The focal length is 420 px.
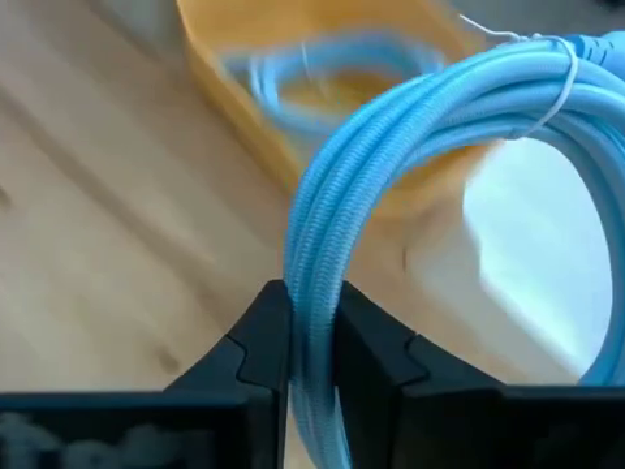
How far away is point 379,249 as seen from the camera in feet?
0.953

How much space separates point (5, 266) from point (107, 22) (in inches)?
7.55

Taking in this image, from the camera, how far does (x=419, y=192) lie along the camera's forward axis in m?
0.248

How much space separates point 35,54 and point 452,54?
28.3cm

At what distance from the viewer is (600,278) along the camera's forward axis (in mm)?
314

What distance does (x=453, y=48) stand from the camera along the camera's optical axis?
28.8 cm

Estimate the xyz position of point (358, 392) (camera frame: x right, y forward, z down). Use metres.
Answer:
(0.009, 0.083, 0.031)

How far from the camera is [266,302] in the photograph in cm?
9.1

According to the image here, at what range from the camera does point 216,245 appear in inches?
10.21

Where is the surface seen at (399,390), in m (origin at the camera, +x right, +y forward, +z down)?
(0.013, 0.064, 0.023)

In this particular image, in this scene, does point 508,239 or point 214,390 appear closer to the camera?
point 214,390

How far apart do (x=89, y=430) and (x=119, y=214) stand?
0.784 ft

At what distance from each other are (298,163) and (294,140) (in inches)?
0.57

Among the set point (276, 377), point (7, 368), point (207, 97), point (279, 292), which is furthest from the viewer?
point (207, 97)

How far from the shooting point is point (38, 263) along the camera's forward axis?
0.225 metres

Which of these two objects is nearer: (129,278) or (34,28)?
(129,278)

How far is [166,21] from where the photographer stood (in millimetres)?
309

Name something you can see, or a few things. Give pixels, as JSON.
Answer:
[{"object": "coiled light-blue cable", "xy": [473, 137]}]
